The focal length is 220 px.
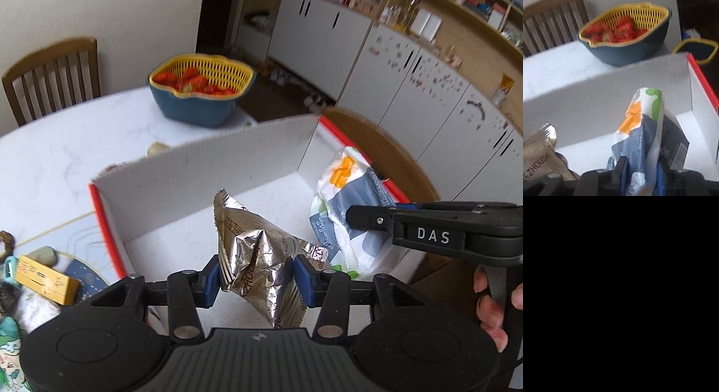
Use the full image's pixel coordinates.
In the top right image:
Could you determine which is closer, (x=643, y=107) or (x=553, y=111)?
(x=643, y=107)

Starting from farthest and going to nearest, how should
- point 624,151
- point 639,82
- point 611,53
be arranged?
point 611,53 → point 639,82 → point 624,151

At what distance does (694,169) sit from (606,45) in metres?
0.256

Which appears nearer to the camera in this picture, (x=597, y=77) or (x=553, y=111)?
(x=597, y=77)

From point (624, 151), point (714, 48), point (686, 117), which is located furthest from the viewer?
point (714, 48)

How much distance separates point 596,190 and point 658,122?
0.236 feet

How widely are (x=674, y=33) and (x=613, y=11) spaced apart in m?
0.980

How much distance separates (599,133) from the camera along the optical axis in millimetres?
340

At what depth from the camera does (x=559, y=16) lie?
1.166 meters

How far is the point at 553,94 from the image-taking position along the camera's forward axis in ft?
0.927

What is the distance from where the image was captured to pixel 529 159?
17.8 cm

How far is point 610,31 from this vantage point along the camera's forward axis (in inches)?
18.19

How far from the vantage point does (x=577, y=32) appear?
1206 millimetres

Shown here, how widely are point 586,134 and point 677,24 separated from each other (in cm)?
122.6

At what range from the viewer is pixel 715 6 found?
85.11 inches

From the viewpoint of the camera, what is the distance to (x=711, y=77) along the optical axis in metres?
1.426

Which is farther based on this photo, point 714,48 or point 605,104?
point 714,48

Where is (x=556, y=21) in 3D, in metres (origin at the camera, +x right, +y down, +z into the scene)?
(-0.375, -0.433, 1.176)

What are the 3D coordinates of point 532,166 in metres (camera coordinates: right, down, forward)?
(-0.078, 0.058, 0.175)

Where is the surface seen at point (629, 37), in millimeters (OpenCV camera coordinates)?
(16, -118, 423)

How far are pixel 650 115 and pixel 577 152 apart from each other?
22.7cm

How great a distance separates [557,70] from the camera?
52.7cm

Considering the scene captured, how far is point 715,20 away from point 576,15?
1444mm
